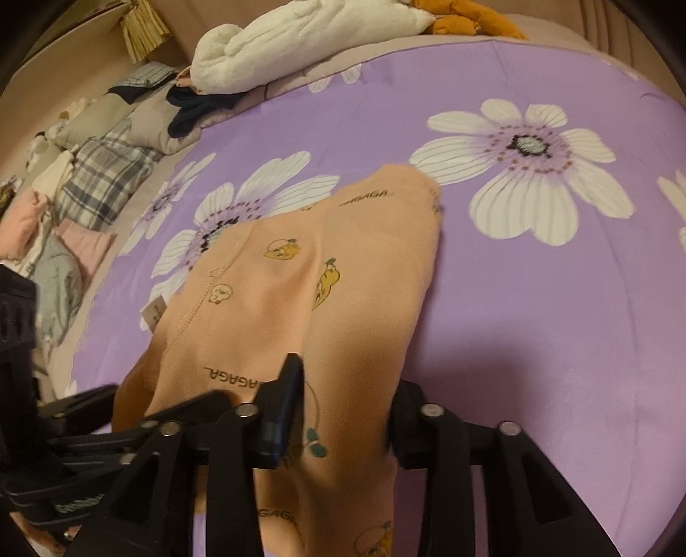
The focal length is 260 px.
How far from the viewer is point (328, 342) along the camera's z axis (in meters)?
0.10

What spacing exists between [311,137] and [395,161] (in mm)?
148

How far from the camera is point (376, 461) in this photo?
80 millimetres

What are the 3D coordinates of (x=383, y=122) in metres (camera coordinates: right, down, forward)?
(0.051, -0.212, 0.272)

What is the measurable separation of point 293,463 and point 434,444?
5.5 cm

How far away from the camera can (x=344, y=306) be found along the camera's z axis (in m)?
0.10

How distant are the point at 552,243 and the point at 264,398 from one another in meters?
0.19

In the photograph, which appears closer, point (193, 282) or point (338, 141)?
point (193, 282)

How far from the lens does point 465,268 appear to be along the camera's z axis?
0.483ft

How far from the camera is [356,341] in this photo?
3.69 inches

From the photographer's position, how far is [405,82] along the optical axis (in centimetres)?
31.3

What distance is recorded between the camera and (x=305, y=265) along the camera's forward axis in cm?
15.3

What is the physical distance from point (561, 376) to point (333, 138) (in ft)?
1.07

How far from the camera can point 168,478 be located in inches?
1.76

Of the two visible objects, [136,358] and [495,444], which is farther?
[136,358]

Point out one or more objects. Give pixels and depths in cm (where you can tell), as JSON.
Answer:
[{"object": "white blanket", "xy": [299, 38]}, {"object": "purple flowered bedsheet", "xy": [535, 321], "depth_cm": 11.7}]

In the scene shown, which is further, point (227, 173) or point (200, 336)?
point (227, 173)

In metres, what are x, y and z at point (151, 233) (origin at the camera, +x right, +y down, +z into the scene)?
(-0.323, -0.104, 0.354)
